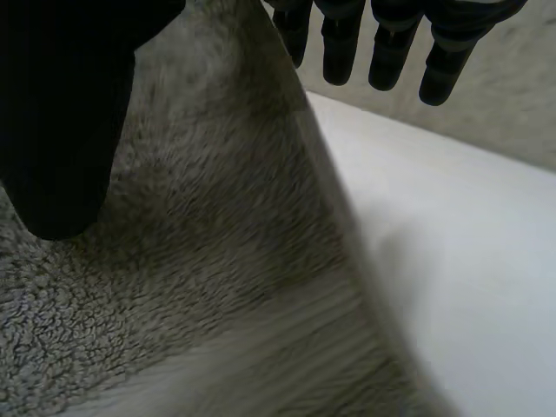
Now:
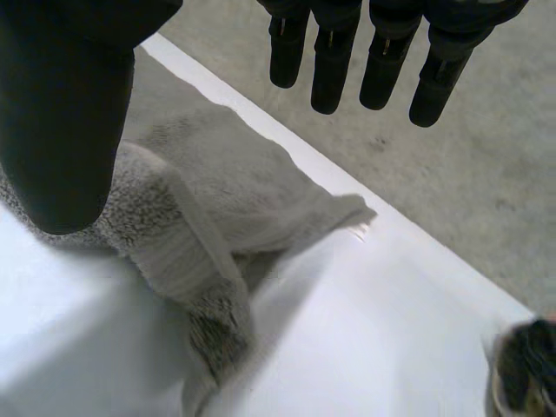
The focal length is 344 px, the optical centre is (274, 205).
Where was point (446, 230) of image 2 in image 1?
out of view
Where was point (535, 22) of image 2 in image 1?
out of view
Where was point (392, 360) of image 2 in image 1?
out of view
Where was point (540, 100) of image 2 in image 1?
out of view
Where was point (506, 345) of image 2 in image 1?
out of view
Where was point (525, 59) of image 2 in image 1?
out of view
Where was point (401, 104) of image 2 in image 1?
out of view
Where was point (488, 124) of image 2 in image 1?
out of view
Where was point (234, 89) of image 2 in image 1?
[361, 109]
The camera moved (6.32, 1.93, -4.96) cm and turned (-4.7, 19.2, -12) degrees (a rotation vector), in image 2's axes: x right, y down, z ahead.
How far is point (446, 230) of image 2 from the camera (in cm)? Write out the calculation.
Match in image 1: out of view, so can't triangulate
Depth by eye ≈ 56.4 cm
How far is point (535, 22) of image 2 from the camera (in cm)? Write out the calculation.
Match in image 1: out of view, so can't triangulate
Depth by eye ≈ 44.9 cm
